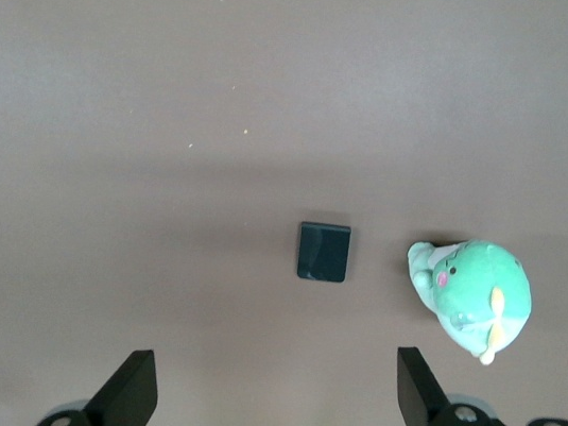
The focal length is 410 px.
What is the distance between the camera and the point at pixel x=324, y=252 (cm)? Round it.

59

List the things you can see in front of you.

I can see a green plush toy, a small dark rectangular object and my black gripper fingers.

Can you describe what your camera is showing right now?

A green and white plush toy and a small dark object rest on a plain greyish surface, with two black gripper fingers at the bottom edge.

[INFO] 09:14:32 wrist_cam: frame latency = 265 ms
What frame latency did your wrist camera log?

The logged frame latency was 265 ms.

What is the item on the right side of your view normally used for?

Playing with or cuddling.

